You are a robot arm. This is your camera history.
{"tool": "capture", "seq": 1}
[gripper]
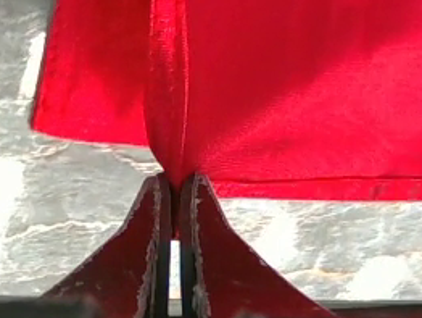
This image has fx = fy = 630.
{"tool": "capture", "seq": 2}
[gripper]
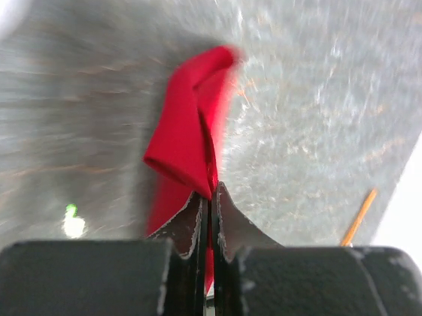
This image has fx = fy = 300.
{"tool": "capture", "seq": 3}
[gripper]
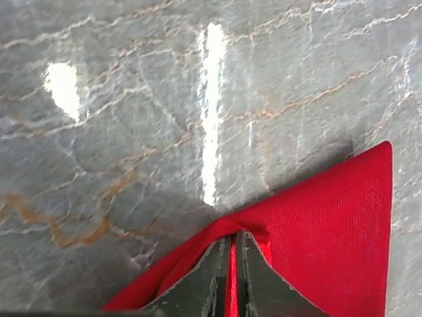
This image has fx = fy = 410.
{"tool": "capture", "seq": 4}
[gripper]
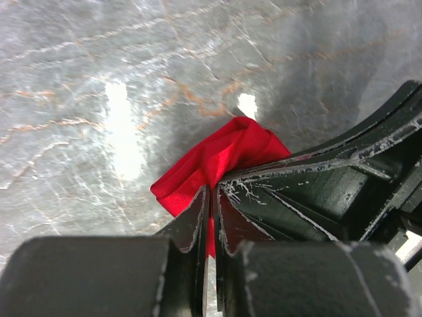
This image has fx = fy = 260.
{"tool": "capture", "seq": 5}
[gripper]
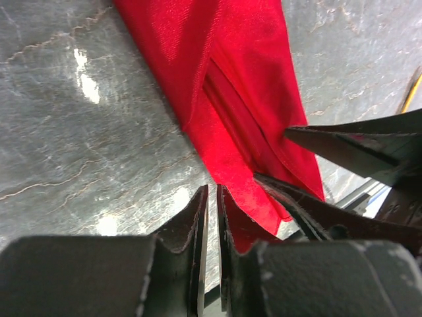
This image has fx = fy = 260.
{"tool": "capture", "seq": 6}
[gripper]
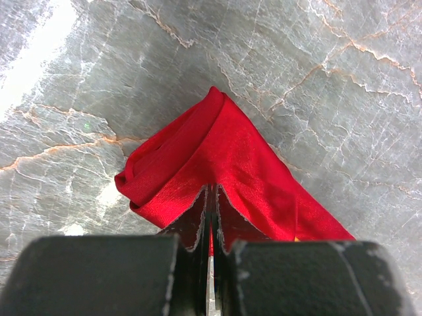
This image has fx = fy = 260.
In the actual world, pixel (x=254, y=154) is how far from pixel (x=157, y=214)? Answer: About 2.9 in
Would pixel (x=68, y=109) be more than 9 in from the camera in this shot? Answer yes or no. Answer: No
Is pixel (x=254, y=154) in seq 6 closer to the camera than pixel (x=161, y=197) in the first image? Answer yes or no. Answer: No
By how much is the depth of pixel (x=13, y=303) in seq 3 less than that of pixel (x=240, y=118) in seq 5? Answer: 1.7 in
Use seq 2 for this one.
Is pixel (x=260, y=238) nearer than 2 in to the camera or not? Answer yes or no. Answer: No
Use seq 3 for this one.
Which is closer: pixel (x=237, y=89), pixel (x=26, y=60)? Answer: Pixel (x=26, y=60)
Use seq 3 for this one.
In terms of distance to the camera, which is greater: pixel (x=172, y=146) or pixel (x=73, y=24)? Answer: Pixel (x=172, y=146)
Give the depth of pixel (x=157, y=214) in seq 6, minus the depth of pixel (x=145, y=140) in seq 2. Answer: -5.2 in
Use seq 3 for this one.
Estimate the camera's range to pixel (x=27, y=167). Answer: About 4.2 in
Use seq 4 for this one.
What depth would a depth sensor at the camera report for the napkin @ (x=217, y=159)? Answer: About 5.5 in
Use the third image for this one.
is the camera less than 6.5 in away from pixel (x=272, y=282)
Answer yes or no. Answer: Yes
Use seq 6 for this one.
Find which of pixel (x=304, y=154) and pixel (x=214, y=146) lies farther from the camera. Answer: Pixel (x=304, y=154)
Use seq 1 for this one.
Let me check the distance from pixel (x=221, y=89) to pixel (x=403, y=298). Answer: About 7.5 in
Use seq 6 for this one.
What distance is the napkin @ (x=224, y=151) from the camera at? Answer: About 6.5 in
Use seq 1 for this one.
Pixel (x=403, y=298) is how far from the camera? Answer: About 13.0 in
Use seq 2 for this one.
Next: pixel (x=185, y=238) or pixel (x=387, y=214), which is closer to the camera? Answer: Pixel (x=185, y=238)
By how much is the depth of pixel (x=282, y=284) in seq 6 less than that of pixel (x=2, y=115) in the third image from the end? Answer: 4.5 in
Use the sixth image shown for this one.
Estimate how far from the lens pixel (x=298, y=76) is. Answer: About 6.4 in
